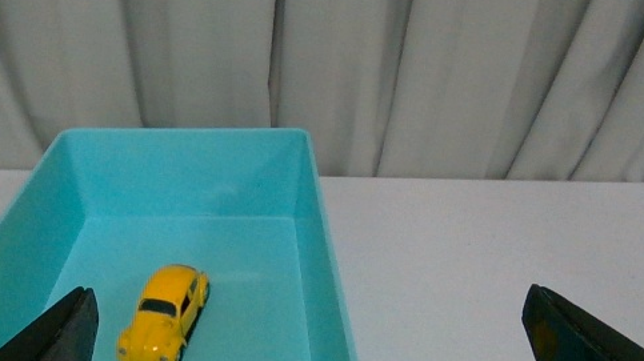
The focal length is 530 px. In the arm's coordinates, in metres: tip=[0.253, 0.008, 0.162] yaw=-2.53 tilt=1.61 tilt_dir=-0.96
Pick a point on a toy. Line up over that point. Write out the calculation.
Toy: pixel (164, 316)
Going straight down, the gripper lands: below the image
Error right in the image ~ -0.067 m
Error up in the image ~ 0.209 m
Image right, in the arm's axes = (cos(yaw), sin(yaw)) = (cos(-2.53), sin(-2.53)) = (-0.819, -0.574)
Image up, in the arm's axes = (-sin(yaw), cos(yaw)) = (0.574, -0.819)
Move = error right * image right + error up * image up = -0.067 * (-0.819, -0.574) + 0.209 * (0.574, -0.819) = (0.175, -0.133) m
Target = tip + move = (0.253, 0.008) + (0.175, -0.133) = (0.428, -0.125) m
Distance to move = sqrt(0.175**2 + (-0.133)**2) = 0.220 m
Already lined up (within 0.02 m)? 0.220 >= 0.02, so no
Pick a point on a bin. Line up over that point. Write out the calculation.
Bin: pixel (327, 292)
Going straight down, the gripper lands: below the image
Error right in the image ~ 0.041 m
Error up in the image ~ 0.180 m
Image right, in the arm's axes = (cos(yaw), sin(yaw)) = (cos(-2.53), sin(-2.53)) = (-0.819, -0.574)
Image up, in the arm's axes = (-sin(yaw), cos(yaw)) = (0.574, -0.819)
Move = error right * image right + error up * image up = 0.041 * (-0.819, -0.574) + 0.180 * (0.574, -0.819) = (0.070, -0.171) m
Target = tip + move = (0.253, 0.008) + (0.070, -0.171) = (0.323, -0.163) m
Distance to move = sqrt(0.070**2 + (-0.171)**2) = 0.185 m
Already lined up (within 0.02 m)? 0.185 >= 0.02, so no
